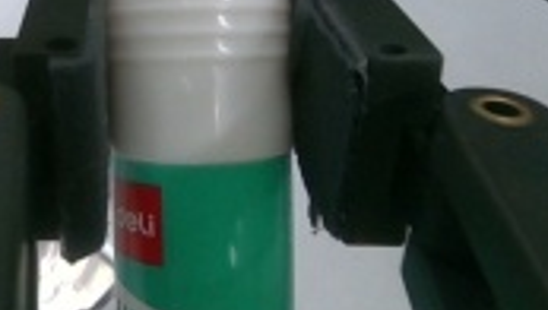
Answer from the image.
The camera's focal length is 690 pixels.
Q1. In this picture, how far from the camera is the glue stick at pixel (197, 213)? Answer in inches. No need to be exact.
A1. I'd say 4in.

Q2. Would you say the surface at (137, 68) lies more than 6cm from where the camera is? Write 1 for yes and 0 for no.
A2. 1

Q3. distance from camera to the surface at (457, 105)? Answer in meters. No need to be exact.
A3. 0.08m.

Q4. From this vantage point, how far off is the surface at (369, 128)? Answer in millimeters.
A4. Its depth is about 84mm.

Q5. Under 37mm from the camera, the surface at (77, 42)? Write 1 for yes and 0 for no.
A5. 0

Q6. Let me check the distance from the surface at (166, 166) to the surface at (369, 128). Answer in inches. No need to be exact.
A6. They're about 1in apart.

